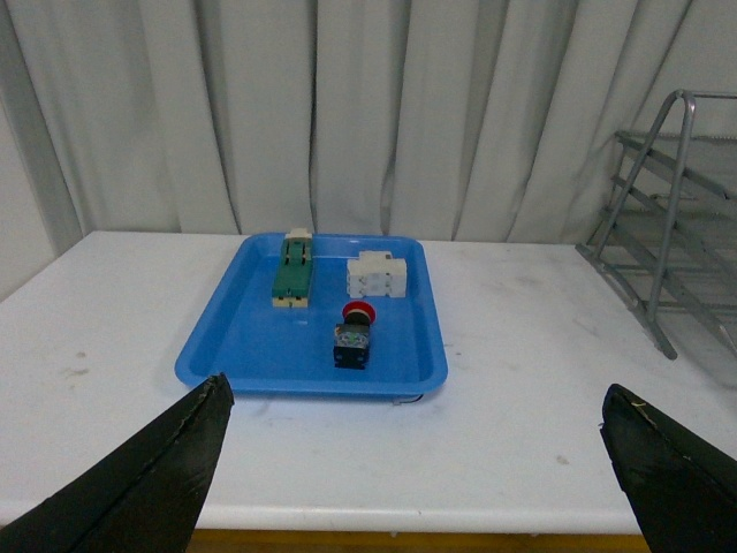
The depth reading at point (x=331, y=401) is 446 millimeters.
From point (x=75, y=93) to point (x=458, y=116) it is 516 millimeters.
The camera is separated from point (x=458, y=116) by 625 millimeters.
